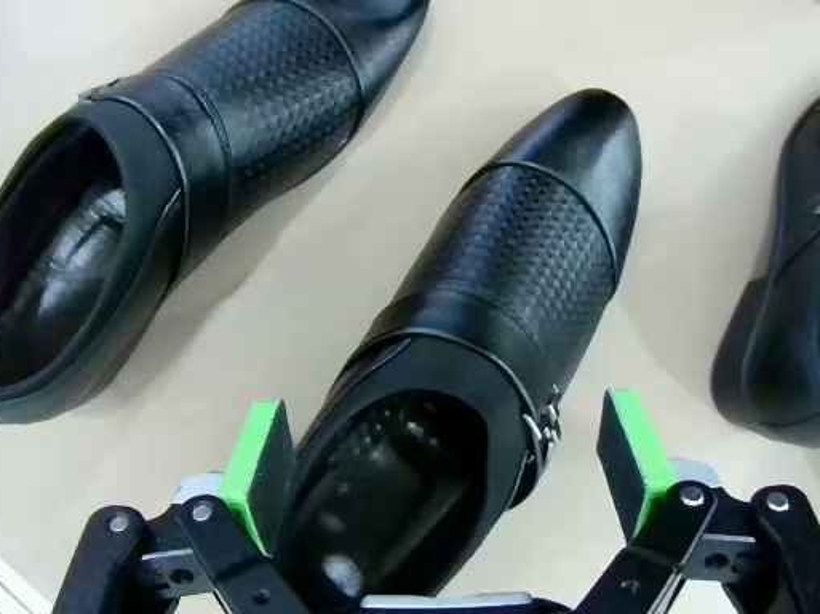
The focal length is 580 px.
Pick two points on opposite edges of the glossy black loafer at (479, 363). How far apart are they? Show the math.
Physical size: about 6.9 cm
Endpoints: (387, 309), (557, 408)
Apparent size = sqrt((557 - 387)^2 + (408 - 309)^2) = 197 px
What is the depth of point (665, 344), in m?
0.278
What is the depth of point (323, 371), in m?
0.252
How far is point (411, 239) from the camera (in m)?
0.267
